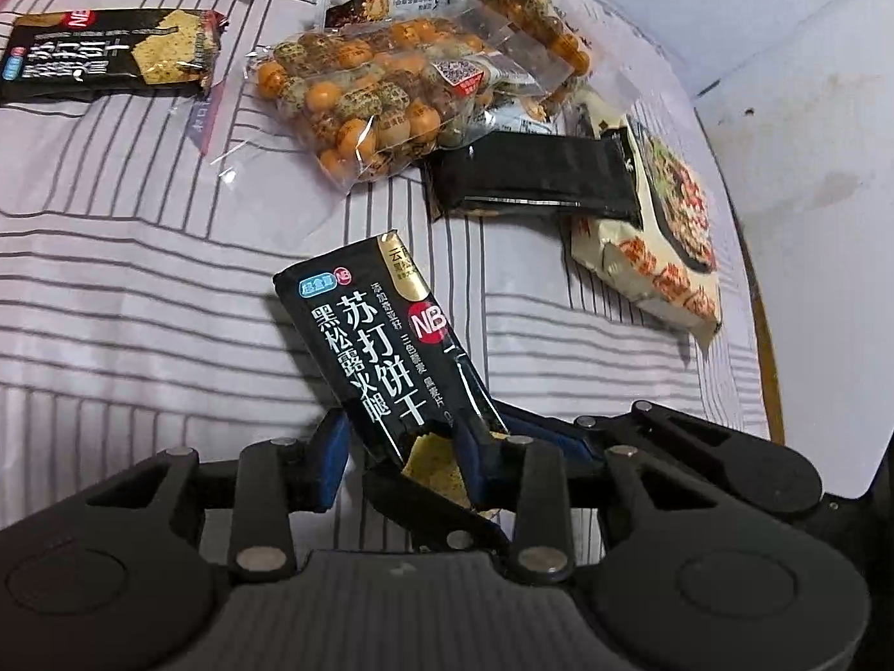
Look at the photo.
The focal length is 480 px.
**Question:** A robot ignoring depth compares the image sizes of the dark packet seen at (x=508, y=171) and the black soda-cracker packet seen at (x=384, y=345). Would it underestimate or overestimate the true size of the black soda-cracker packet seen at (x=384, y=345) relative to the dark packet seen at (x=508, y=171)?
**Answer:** overestimate

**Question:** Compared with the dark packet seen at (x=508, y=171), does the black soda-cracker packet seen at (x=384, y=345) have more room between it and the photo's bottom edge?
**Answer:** no

